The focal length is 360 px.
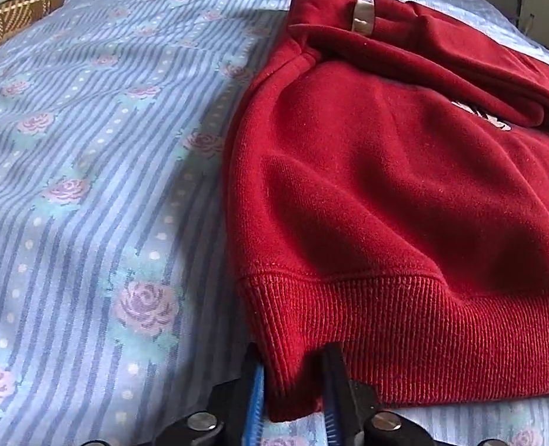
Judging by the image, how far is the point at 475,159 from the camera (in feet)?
0.579

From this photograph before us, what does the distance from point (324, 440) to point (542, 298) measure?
0.110 m

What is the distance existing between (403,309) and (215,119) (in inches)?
5.30

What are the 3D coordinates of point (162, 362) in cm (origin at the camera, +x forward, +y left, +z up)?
(10.1, 3.5, -4.2)

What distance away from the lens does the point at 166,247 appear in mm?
129

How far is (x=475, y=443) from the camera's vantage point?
0.314 ft

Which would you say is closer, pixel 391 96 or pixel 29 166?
pixel 29 166

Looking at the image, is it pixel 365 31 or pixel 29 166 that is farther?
pixel 365 31

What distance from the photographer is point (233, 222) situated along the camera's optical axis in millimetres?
124

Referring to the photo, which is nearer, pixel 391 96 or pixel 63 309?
pixel 63 309

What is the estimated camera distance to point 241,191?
0.431 ft

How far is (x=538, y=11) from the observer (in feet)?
5.253

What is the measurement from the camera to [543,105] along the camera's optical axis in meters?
0.243

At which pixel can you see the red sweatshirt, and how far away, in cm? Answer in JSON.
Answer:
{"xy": [415, 193], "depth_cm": 15.9}

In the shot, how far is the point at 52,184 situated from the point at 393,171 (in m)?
0.161

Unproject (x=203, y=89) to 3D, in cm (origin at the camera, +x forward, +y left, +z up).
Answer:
(20.7, 4.3, 8.2)

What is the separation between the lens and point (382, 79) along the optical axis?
0.240 meters

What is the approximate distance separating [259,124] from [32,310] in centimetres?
12.0
